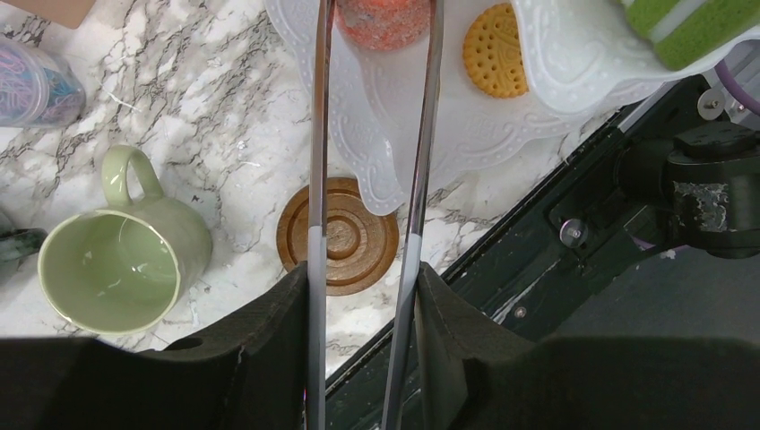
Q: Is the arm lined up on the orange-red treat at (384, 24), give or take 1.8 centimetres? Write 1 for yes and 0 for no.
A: 0
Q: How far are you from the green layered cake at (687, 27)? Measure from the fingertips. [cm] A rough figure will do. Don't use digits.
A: Eleven centimetres.
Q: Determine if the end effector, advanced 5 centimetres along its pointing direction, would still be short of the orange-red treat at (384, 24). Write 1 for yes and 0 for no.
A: 1
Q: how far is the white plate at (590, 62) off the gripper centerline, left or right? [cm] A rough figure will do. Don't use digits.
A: Right by five centimetres.
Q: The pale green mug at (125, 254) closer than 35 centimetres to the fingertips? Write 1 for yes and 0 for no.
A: 1
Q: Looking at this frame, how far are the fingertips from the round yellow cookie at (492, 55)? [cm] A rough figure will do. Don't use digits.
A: Thirteen centimetres.
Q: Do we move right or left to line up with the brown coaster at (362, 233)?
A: Left.
